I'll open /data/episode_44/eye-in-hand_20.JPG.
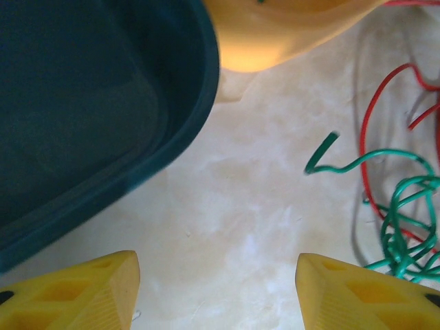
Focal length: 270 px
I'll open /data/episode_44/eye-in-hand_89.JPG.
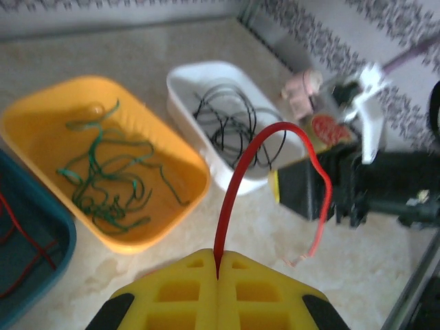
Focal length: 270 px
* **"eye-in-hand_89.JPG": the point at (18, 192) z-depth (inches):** 12
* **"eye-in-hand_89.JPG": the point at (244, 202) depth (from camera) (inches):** 17
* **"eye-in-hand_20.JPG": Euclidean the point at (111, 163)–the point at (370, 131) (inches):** 7
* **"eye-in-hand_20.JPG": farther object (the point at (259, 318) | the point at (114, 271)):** point at (259, 318)
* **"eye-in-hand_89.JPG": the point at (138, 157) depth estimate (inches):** 16
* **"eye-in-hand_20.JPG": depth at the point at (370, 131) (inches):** 7
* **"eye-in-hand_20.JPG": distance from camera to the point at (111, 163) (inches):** 6
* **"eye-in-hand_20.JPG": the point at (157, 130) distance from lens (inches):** 6
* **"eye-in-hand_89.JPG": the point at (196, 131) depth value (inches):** 15
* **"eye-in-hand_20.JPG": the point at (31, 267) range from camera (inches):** 5
